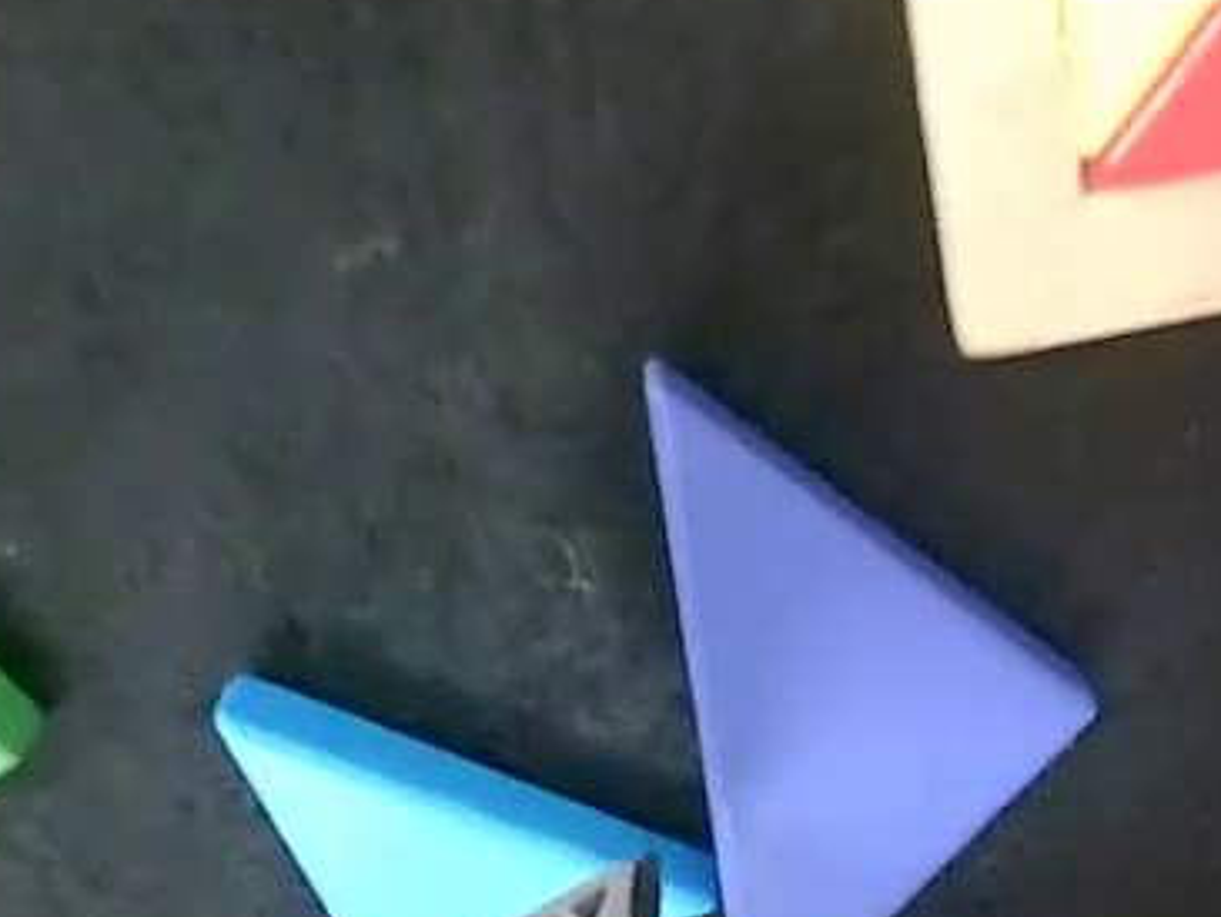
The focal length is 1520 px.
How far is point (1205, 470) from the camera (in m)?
0.126
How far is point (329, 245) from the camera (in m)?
0.117
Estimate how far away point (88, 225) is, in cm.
11.6
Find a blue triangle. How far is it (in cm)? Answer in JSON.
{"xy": [426, 851], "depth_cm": 13.4}
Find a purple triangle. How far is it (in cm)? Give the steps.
Pixel: (878, 714)
Opposite edges: (696, 704), (1046, 650)
Apparent size = √((1046 − 696)² + (704 − 650)²) = 354 px
Real size ≈ 3.0 cm
Depth = focal length × real size ÷ apparent size = 1520 × 3.0 ÷ 354 = 12.9 cm
